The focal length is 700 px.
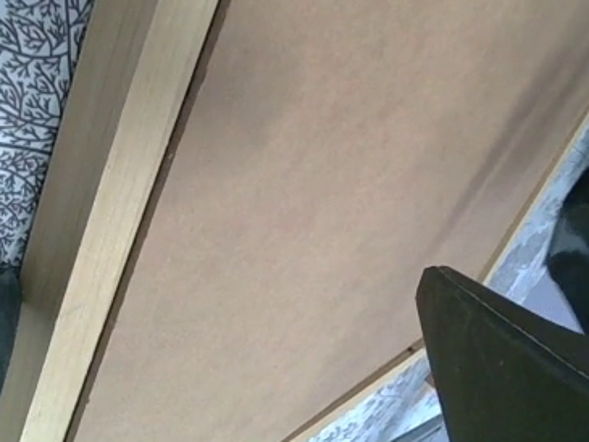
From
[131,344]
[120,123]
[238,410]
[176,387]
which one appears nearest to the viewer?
[120,123]

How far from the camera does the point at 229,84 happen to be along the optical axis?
15.1 centimetres

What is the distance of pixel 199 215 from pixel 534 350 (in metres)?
0.094

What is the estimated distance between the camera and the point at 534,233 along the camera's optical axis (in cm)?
65.4

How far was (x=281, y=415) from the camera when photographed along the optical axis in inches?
13.44

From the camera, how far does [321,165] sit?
0.703 feet

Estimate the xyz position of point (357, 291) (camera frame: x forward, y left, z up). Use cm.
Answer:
(31.9, -2.7, -3.1)

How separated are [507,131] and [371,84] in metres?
0.172

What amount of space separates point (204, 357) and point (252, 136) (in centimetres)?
8.9

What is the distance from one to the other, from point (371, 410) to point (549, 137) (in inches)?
9.48

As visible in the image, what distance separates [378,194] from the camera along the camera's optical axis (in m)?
0.269

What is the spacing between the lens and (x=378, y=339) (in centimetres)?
39.9

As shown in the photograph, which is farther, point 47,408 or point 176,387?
point 176,387

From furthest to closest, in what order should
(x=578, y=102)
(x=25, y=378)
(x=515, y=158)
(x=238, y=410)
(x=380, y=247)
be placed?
(x=578, y=102)
(x=515, y=158)
(x=380, y=247)
(x=238, y=410)
(x=25, y=378)

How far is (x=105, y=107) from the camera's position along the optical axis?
0.126 meters

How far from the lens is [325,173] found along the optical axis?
0.219 m

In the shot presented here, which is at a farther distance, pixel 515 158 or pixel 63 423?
pixel 515 158

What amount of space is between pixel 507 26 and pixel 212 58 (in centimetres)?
17.2

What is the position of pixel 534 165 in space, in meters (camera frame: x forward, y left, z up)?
(0.467, -0.155, 0.037)

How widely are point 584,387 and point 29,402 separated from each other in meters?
0.118

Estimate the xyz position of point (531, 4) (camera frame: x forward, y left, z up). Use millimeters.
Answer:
(280, -93, 86)

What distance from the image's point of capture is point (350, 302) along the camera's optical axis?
1.054 feet

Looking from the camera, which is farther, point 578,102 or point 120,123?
point 578,102
